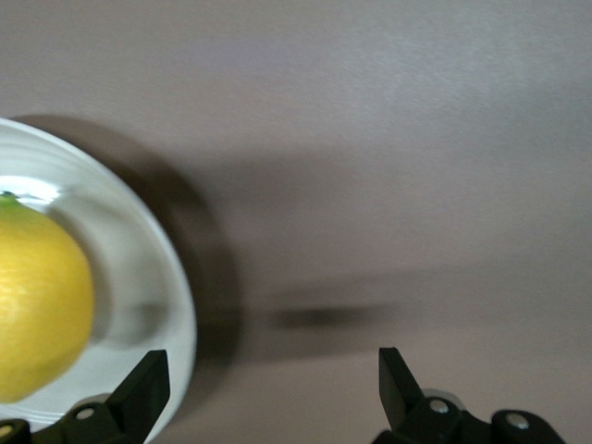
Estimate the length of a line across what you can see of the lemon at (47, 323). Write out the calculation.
Physical size ≈ 7.5 cm
Endpoints: (47, 217), (47, 384)
Apparent size = 384 − 217 = 167 px
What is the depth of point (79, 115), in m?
0.180
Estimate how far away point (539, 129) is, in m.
0.170
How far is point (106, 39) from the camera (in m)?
0.170
